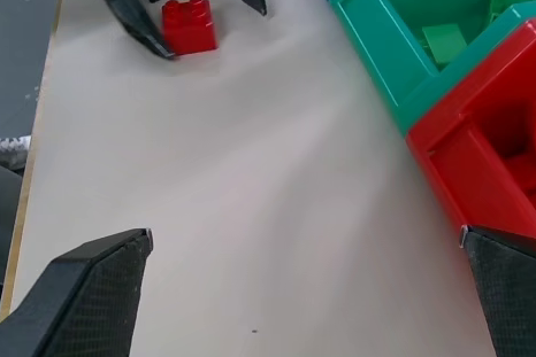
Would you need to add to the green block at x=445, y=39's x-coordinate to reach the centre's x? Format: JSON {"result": "no"}
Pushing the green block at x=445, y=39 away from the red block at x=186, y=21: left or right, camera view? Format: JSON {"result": "right"}
